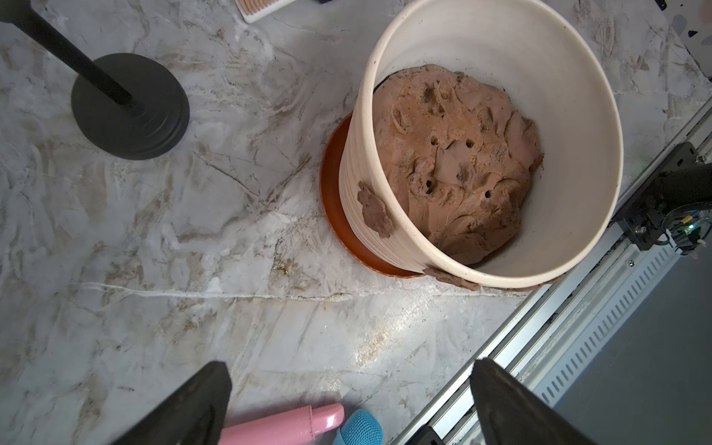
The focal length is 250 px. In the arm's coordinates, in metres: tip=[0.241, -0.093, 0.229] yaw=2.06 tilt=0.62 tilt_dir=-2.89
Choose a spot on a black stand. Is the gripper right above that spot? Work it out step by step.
Black stand: at (130, 107)
Going straight down, the gripper lands at: (322, 299)
Offset right in the image ≈ -0.215 m
Offset up in the image ≈ 0.203 m
Image right, in the arm's axes = (cos(yaw), sin(yaw)) = (cos(2.06), sin(2.06)) = (-0.470, 0.883)
Image up, in the arm's axes = (-sin(yaw), cos(yaw)) = (-0.883, -0.470)
Move = offset right · image right + offset up · image up = -0.215 · (-0.470, 0.883) + 0.203 · (-0.883, -0.470) = (-0.078, -0.285) m
Target = tip + move = (0.241, -0.093) + (-0.078, -0.285) = (0.163, -0.378) m
Distance to move = √((-0.078)² + (-0.285)²) = 0.295 m
Lined up (within 0.02 m)? 0.295 ≥ 0.02, so no
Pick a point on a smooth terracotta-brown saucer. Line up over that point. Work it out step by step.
Smooth terracotta-brown saucer: at (331, 184)
Going straight down, the gripper lands at: (322, 299)
Offset right in the image ≈ 0.007 m
Offset up in the image ≈ 0.131 m
Image right, in the arm's axes = (cos(yaw), sin(yaw)) = (cos(2.06), sin(2.06)) = (-0.470, 0.883)
Image up, in the arm's axes = (-sin(yaw), cos(yaw)) = (-0.883, -0.470)
Move = offset right · image right + offset up · image up = 0.007 · (-0.470, 0.883) + 0.131 · (-0.883, -0.470) = (-0.119, -0.055) m
Target = tip + move = (0.241, -0.093) + (-0.119, -0.055) = (0.122, -0.148) m
Distance to move = √((-0.119)² + (-0.055)²) = 0.131 m
Lined up before the move (within 0.02 m)? 0.131 ≥ 0.02, so no
